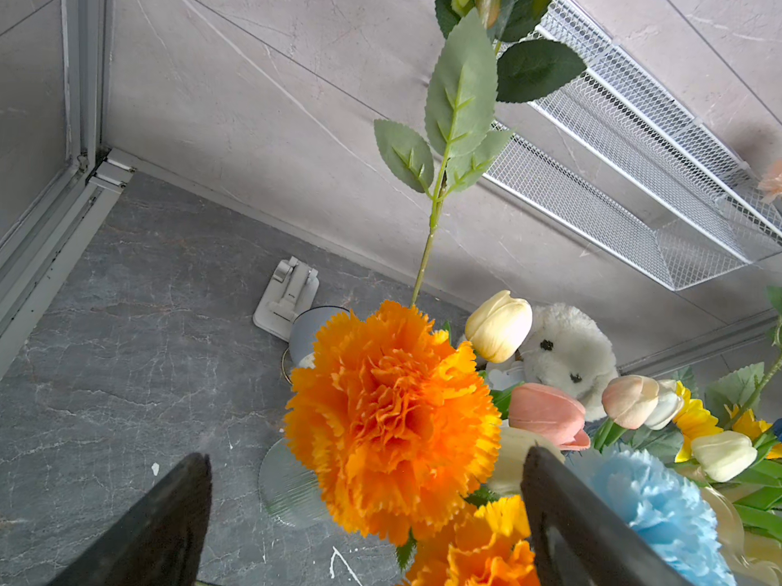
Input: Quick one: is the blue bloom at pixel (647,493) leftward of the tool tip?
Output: Nope
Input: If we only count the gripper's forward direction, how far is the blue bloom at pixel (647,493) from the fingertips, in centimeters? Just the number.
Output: 1.8
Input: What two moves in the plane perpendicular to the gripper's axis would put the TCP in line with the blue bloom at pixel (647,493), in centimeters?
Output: right by 9.4, then down by 3.4
